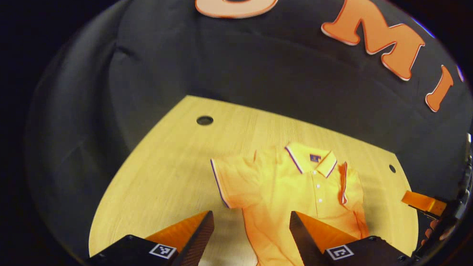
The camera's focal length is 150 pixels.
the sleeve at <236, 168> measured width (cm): 10
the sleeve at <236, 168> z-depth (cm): 37
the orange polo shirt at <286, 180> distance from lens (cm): 36
